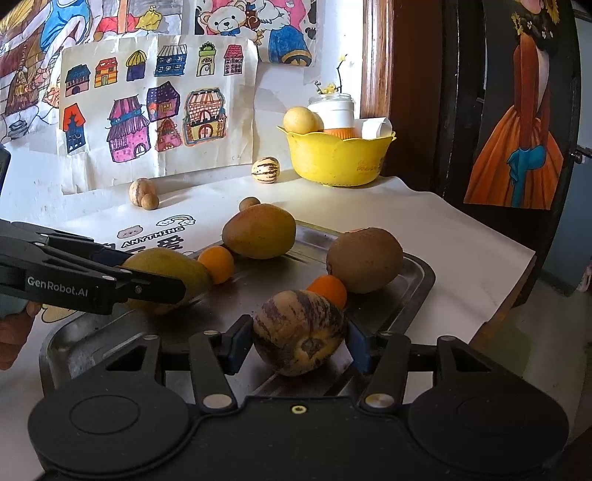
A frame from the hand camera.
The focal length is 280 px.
point [408, 301] camera range ... 0.186m
nearer item, point [411, 249] vs point [230, 318] ... point [230, 318]
front-most of point [325, 355], point [94, 158] ... point [325, 355]
depth reading for point [160, 353] ... 0.078m
